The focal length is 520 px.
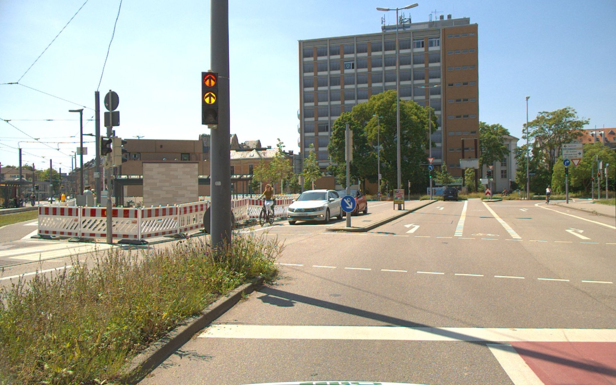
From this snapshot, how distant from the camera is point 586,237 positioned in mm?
16856

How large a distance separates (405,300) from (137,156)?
58980 millimetres

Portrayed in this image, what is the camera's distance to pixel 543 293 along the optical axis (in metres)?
7.87

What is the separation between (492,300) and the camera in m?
7.34

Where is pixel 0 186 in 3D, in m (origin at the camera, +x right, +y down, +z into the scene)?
(-34.12, -0.30, 56.48)

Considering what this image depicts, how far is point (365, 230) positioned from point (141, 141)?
161ft

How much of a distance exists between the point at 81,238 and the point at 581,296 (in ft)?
47.9

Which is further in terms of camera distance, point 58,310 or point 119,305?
point 119,305

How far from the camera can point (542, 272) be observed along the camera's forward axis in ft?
31.9

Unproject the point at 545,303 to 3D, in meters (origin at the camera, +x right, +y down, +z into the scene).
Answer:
(3.22, 1.50, 7.18)

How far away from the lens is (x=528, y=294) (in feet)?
25.4

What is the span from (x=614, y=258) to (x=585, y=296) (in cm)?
498

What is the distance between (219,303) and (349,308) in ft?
5.46

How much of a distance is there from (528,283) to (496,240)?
274 inches

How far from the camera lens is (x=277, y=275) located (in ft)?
29.9

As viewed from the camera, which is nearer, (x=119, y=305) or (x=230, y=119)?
(x=119, y=305)

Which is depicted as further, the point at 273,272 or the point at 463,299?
the point at 273,272

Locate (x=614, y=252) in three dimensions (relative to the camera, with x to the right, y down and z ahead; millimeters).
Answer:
(7446, 1492, 12782)

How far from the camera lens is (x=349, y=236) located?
16.7 meters

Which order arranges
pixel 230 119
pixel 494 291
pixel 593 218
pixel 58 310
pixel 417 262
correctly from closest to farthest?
1. pixel 58 310
2. pixel 494 291
3. pixel 230 119
4. pixel 417 262
5. pixel 593 218

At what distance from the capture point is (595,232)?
1872 cm

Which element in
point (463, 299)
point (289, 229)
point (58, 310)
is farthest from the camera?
point (289, 229)

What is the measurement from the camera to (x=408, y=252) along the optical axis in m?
12.7
